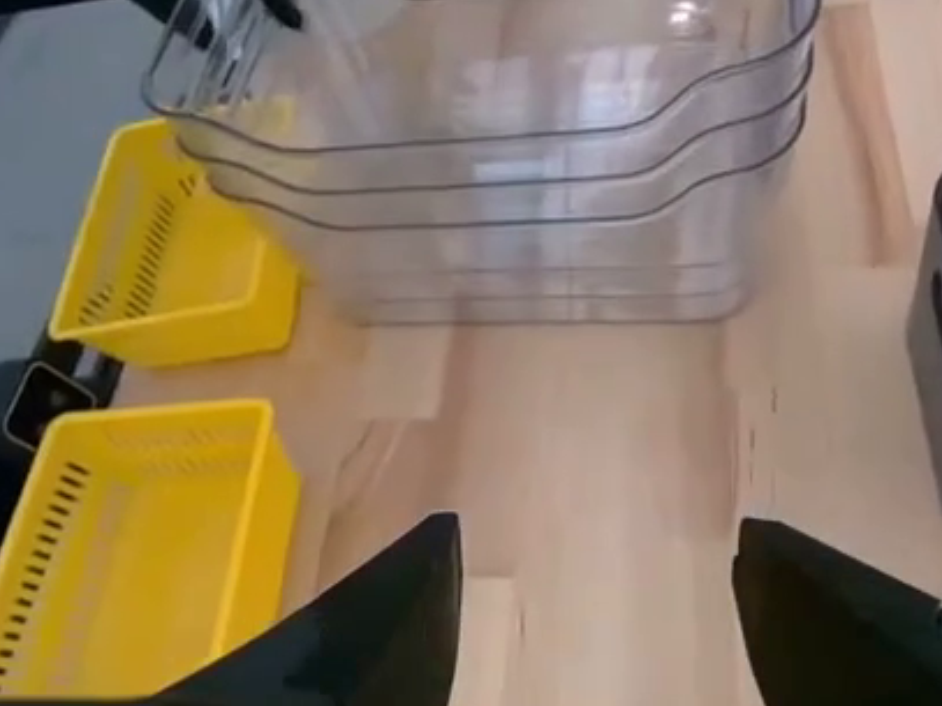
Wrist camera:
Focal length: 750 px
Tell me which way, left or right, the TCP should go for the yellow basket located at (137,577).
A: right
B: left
B
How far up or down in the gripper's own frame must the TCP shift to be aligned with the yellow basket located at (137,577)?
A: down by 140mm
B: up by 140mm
A
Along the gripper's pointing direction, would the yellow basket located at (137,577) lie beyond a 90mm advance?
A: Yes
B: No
A
